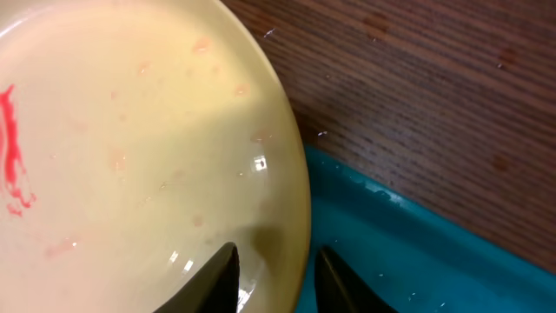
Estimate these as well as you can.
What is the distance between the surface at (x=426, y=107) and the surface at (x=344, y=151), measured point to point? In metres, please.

0.040m

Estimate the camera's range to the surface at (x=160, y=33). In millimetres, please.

127mm

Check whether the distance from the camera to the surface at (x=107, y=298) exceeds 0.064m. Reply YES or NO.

YES

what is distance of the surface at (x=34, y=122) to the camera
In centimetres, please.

13.1cm

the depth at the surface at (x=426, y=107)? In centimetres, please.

11.9cm

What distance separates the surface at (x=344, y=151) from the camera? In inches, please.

4.8in

